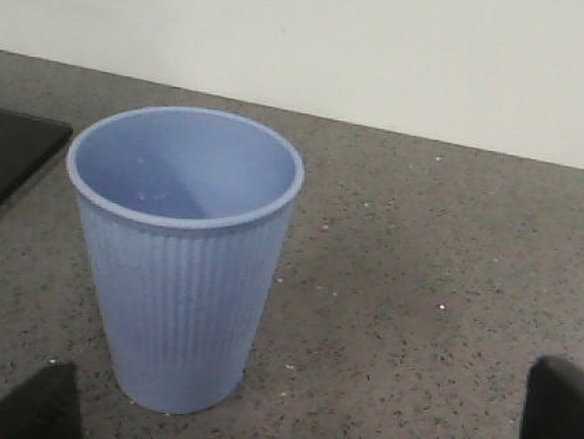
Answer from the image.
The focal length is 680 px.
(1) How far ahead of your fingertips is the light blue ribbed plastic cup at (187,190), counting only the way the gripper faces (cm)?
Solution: ~16.5 centimeters.
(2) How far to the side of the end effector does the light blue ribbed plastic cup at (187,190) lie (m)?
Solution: Left 0.048 meters.
